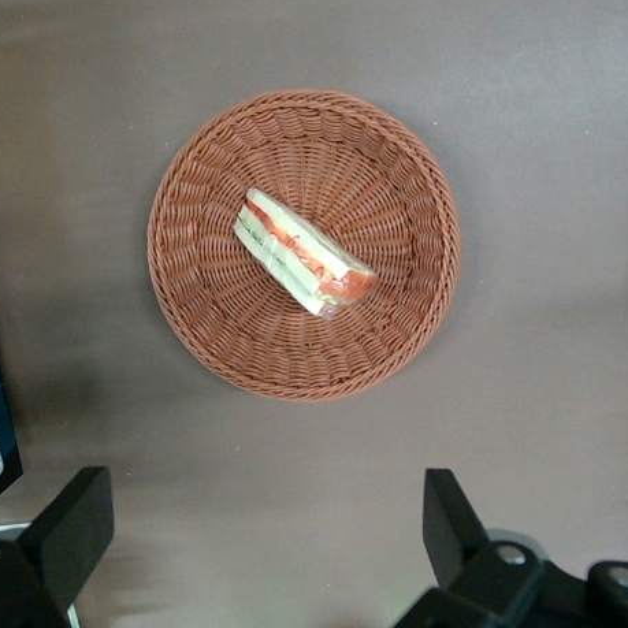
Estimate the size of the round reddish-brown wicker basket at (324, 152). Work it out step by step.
Real span ≈ 29.1 cm
Edge pixels: (148, 245), (459, 245)
Apparent span = 459 - 148 = 311 px
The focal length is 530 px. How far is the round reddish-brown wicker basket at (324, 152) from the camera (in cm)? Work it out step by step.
Distance from the camera = focal length · real span / apparent span = 530 · 29.1 / 311 = 49.6 cm
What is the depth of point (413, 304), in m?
0.53
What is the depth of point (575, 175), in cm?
52.4
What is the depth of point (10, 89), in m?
0.52
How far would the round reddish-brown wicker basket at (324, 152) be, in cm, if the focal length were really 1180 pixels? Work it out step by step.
Distance from the camera = focal length · real span / apparent span = 1180 · 29.1 / 311 = 110.4 cm
